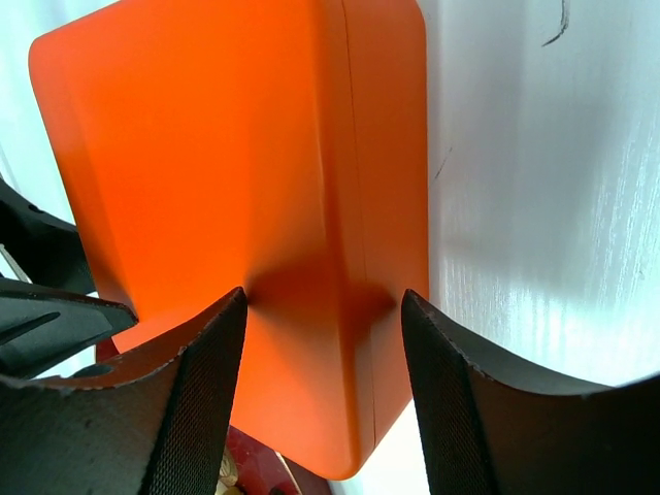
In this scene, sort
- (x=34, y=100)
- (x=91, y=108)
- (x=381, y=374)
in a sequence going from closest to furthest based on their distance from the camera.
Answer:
(x=381, y=374) < (x=91, y=108) < (x=34, y=100)

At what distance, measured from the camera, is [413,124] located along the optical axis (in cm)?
14.2

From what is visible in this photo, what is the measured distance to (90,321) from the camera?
20.5 centimetres

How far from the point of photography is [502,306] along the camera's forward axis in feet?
0.525

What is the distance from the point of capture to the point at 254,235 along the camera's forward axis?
0.134m

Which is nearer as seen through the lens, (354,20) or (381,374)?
(354,20)

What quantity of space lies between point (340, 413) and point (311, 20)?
120 mm

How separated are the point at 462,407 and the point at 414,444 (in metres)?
0.159

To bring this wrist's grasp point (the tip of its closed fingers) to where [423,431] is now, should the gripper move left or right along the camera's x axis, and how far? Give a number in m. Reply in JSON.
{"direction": "right", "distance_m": 0.028}

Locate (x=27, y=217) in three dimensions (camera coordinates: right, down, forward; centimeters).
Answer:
(-18.8, -1.9, 24.7)

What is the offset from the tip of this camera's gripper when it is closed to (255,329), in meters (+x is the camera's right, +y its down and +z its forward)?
(-0.026, 0.013, 0.002)

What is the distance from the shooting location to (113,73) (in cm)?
15.2

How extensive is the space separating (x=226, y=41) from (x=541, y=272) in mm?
131

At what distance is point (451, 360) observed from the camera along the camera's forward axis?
3.32 inches

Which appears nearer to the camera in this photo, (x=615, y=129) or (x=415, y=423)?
(x=615, y=129)

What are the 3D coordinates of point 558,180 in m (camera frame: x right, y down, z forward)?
(0.076, -0.022, 0.134)

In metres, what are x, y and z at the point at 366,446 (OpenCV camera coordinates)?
(0.013, 0.072, 0.145)

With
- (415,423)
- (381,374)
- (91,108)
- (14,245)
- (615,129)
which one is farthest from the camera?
(14,245)

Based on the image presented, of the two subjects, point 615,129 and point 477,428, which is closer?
point 477,428

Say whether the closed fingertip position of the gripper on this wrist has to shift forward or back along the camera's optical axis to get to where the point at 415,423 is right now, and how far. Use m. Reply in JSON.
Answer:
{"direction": "forward", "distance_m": 0.060}

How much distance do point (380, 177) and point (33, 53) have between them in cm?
17.8

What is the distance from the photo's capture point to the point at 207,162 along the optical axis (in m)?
0.136

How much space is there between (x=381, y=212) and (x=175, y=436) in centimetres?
8.6

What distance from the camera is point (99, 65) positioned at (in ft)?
0.515

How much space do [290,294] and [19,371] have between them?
0.548 feet

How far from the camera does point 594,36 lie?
4.58 inches

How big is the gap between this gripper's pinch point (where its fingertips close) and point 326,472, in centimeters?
7.0
